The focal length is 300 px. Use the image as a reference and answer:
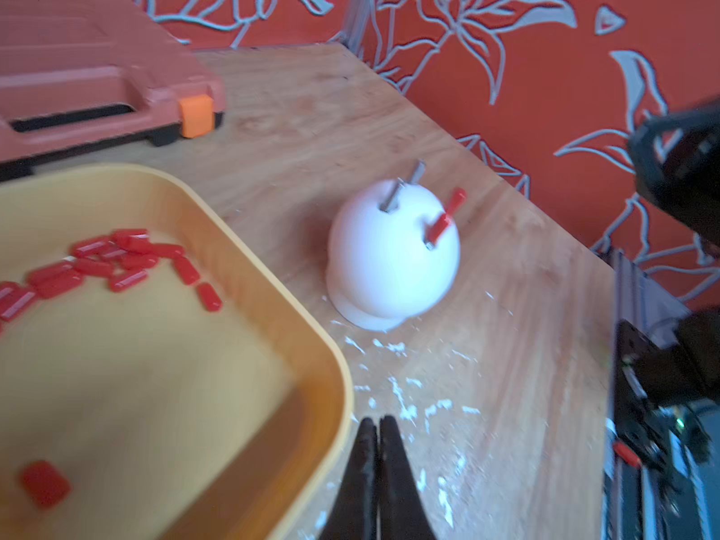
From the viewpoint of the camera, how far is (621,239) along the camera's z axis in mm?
596

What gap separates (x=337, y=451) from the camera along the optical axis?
6.99 inches

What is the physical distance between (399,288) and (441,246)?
1.78 inches

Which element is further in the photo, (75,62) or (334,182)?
(334,182)

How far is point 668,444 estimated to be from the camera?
1.139 ft

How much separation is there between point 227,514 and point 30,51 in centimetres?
38.1

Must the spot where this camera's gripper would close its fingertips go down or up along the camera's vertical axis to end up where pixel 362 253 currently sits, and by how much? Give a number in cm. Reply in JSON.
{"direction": "up", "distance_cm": 6.0}

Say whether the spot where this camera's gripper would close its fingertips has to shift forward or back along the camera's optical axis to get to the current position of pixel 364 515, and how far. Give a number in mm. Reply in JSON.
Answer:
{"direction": "back", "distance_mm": 33}

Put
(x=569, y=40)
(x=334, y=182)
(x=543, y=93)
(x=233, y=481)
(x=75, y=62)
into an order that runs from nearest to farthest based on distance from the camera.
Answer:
(x=233, y=481) < (x=75, y=62) < (x=334, y=182) < (x=569, y=40) < (x=543, y=93)

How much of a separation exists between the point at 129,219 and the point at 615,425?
53.6cm

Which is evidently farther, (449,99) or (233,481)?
(449,99)

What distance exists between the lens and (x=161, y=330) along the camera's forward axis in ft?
0.778

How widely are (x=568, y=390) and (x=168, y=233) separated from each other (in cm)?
45.0

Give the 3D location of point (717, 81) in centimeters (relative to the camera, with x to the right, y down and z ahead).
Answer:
(54.3, -26.8, 42.2)

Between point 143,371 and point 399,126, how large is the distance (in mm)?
513

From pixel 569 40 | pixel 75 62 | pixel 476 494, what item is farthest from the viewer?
pixel 569 40

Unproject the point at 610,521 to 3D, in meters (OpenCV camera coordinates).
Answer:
(0.239, 0.224, 0.282)

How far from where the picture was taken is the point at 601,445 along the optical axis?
12.69 inches

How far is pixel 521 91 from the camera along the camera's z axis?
1.898 ft

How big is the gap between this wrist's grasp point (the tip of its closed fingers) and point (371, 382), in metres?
0.183

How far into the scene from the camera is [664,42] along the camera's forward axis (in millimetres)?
437

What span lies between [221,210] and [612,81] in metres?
0.655

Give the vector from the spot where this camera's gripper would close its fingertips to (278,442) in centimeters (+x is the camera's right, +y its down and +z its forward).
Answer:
(-6.2, 6.7, 12.6)

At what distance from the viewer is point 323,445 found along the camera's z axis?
0.190 meters

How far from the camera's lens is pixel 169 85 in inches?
12.00

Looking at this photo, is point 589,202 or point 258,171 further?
point 589,202

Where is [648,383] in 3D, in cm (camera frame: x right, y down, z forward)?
(36.5, 13.4, 36.8)
